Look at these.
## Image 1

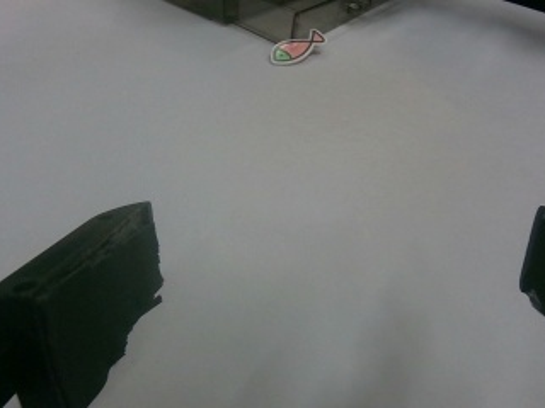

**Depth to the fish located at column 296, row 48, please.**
31.2 centimeters.

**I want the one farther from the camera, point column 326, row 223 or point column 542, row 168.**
Point column 542, row 168.

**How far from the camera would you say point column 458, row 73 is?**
32.0 centimeters.

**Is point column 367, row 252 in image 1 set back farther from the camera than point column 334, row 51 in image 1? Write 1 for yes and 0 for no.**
0

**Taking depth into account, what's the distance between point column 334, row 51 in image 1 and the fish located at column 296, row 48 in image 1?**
3.9 centimeters.

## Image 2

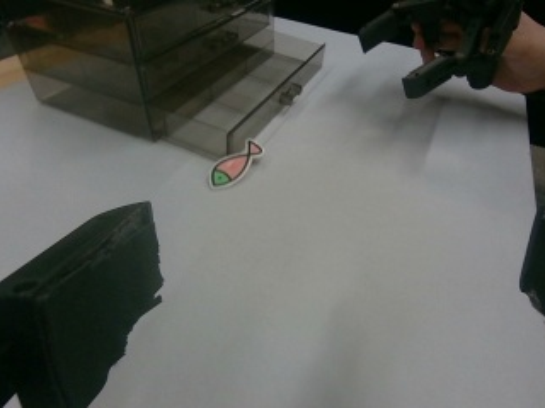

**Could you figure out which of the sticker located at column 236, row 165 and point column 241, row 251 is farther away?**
The sticker located at column 236, row 165.

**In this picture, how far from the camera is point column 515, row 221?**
27.8 centimeters.

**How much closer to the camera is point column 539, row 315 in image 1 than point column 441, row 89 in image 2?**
27.9 centimeters.

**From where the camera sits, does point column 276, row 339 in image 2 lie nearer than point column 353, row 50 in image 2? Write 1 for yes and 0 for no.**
1

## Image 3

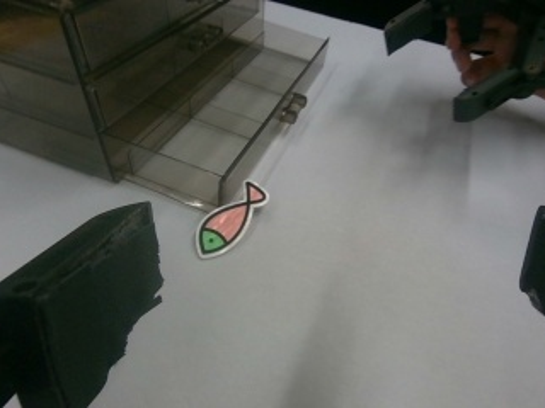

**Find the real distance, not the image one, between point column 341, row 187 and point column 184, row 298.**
12.8 centimeters.

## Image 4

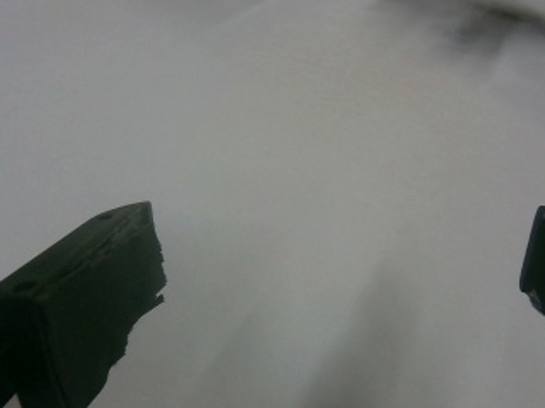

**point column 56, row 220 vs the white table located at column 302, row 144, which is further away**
The white table located at column 302, row 144.

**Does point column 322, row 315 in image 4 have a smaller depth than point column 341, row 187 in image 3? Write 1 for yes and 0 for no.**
1

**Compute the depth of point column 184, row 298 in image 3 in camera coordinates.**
19.3 centimeters.

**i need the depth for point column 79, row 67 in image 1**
27.6 centimeters.

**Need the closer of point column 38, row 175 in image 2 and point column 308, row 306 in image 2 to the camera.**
Point column 308, row 306 in image 2.

